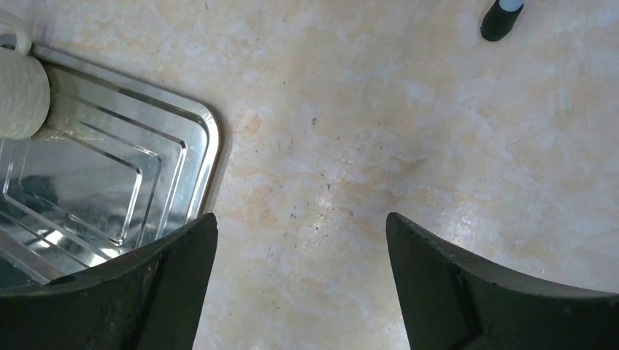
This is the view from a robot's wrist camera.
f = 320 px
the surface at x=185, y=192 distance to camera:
30.8 cm.
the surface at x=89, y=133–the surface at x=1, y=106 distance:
8.1 cm.
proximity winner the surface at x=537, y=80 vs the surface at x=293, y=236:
The surface at x=537, y=80.
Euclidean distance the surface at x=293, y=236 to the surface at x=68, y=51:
33.6 cm.
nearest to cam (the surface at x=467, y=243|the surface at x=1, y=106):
The surface at x=467, y=243.
